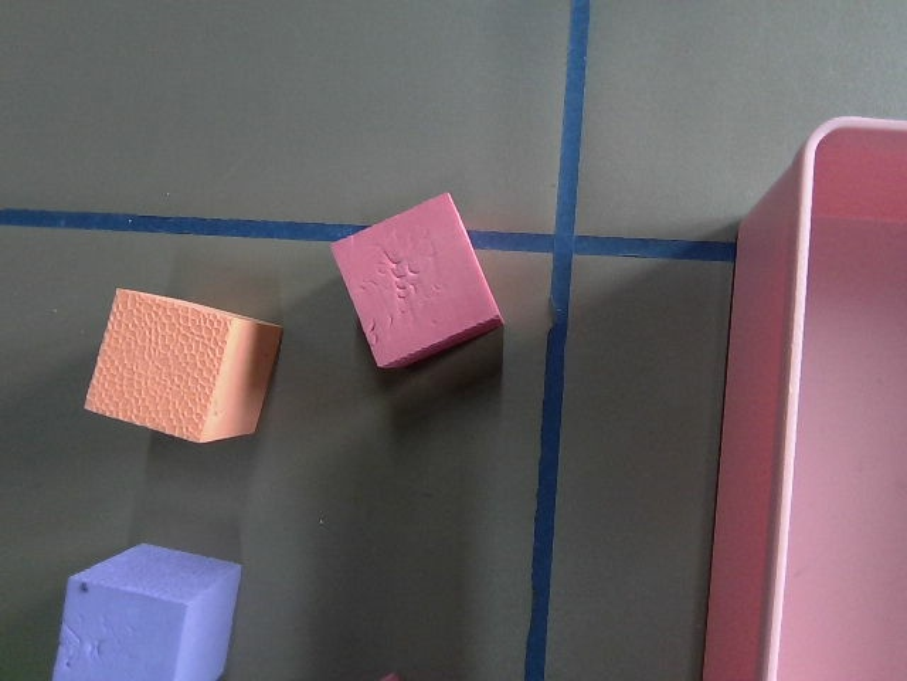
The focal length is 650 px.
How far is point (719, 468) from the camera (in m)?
0.334
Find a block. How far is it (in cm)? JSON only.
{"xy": [414, 280], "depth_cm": 29.7}
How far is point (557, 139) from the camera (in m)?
0.350
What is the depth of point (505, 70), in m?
0.355
